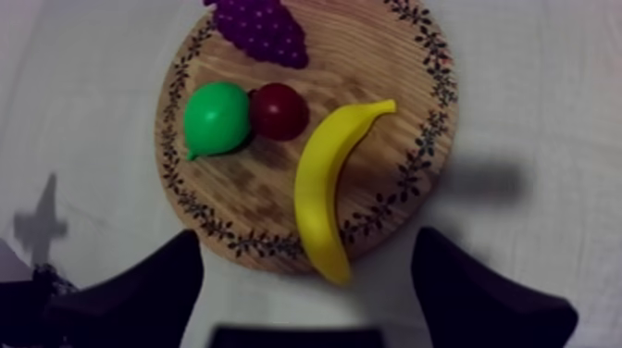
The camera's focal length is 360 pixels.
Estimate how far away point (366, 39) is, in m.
0.307
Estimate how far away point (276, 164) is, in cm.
31.8
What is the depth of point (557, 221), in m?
0.242
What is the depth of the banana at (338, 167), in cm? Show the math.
Actual size ≈ 12.7 cm
Edges: (312, 263), (356, 103)
Size in pixels = √((356 - 312)² + (263 - 103)²) = 166 px
Distance from the camera = focal length × actual size / size in pixels = 360 × 12.7 / 166 = 27.5 cm
